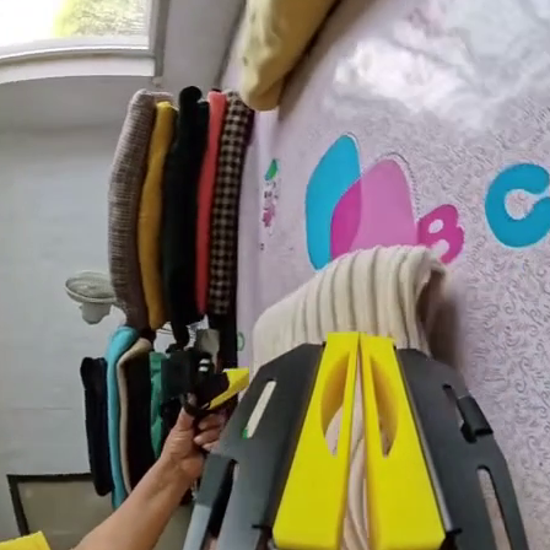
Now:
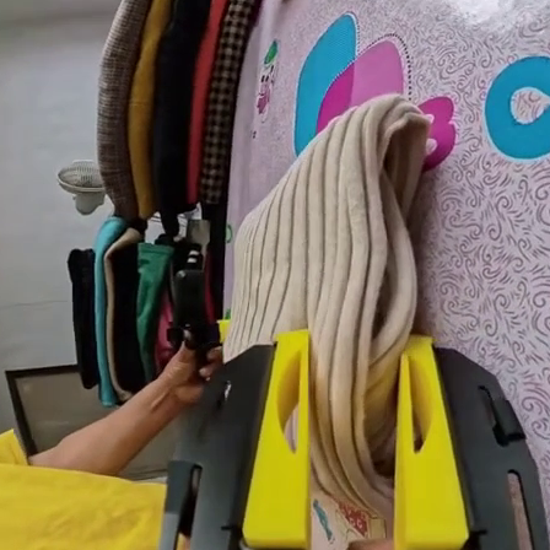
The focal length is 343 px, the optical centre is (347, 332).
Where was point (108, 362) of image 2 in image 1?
[122, 469]
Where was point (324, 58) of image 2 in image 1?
[329, 176]
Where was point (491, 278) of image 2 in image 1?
[513, 345]
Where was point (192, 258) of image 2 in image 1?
[203, 367]
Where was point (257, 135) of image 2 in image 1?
[265, 247]
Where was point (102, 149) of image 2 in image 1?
[113, 260]
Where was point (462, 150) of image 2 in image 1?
[471, 247]
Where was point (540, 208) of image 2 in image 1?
[542, 283]
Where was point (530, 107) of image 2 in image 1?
[521, 205]
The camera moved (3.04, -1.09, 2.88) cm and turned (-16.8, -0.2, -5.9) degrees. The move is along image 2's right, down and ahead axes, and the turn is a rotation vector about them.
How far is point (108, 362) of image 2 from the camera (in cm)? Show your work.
In image 1: (122, 469)
Lens distortion: too large to triangulate
Depth ~ 84.5 cm
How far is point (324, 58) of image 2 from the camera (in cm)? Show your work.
In image 1: (329, 176)
Lens distortion: too large to triangulate
Depth ~ 30.0 cm
